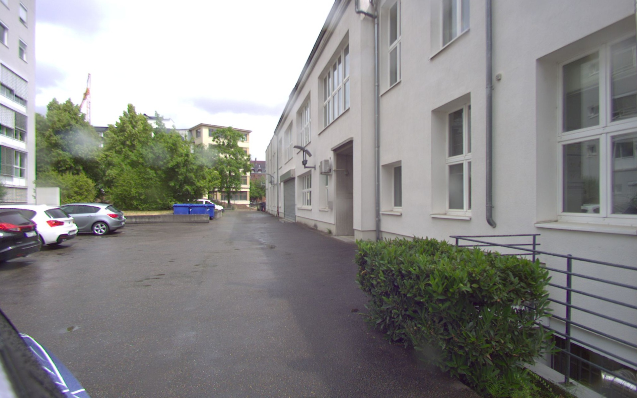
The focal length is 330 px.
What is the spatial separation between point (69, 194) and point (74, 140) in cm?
1525

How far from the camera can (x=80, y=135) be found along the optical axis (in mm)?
38636

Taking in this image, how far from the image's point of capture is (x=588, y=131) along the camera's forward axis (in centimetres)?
463

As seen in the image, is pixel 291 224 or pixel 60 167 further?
pixel 60 167

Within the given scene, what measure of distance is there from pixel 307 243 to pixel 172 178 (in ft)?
72.4

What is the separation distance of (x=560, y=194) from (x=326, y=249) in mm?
6358

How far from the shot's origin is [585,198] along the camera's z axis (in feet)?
17.3

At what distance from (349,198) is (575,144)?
8.64m

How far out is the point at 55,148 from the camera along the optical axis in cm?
3809

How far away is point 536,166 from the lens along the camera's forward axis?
16.4 feet

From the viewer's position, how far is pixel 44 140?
125ft

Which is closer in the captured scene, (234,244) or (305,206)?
(234,244)

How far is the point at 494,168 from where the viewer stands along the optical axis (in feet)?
18.8

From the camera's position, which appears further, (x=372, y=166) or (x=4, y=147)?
(x=4, y=147)

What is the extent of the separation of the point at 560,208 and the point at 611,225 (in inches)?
30.9

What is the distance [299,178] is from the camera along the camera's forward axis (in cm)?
2269

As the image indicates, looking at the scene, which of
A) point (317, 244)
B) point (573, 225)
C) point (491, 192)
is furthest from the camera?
point (317, 244)

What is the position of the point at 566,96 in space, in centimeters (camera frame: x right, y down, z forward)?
(380, -148, 497)

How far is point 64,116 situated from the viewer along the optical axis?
40.0 metres

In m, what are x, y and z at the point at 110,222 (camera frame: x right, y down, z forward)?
(-9.49, 1.11, 15.51)

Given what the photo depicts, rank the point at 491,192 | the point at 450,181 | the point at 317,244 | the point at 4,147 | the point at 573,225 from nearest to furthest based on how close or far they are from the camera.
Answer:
1. the point at 573,225
2. the point at 491,192
3. the point at 450,181
4. the point at 317,244
5. the point at 4,147

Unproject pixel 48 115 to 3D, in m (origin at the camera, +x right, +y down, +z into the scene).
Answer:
(-30.79, -9.27, 38.41)

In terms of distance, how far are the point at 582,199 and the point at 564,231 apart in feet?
4.09
